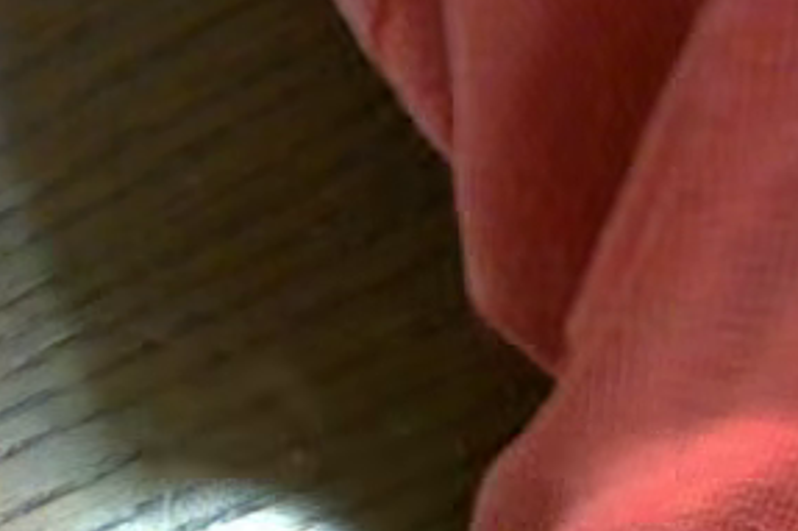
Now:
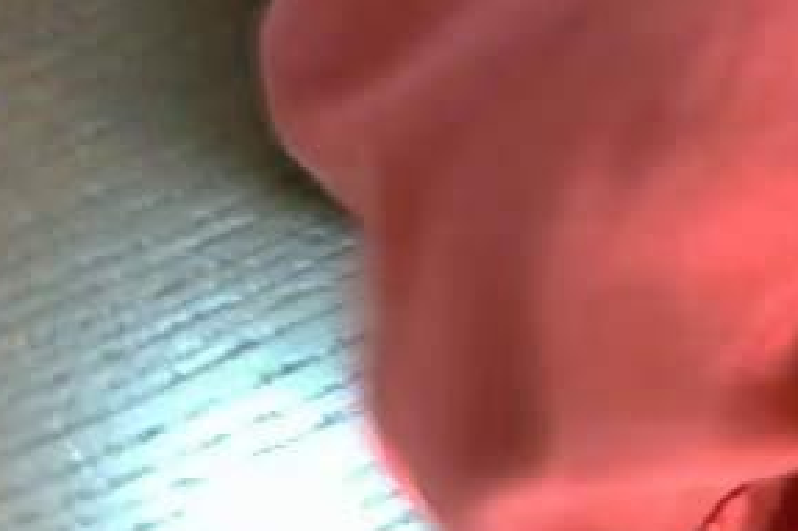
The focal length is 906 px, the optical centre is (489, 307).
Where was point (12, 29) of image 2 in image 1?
out of view
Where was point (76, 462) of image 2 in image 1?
out of view
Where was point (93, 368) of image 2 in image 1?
out of view
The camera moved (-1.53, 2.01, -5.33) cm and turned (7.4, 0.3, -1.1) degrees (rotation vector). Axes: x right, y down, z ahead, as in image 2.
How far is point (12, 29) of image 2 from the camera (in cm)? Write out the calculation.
Match in image 1: out of view, so can't triangulate
Estimated depth ≈ 12.1 cm
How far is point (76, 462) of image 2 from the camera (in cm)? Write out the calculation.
Match in image 1: out of view, so can't triangulate
Estimated depth ≈ 14.1 cm
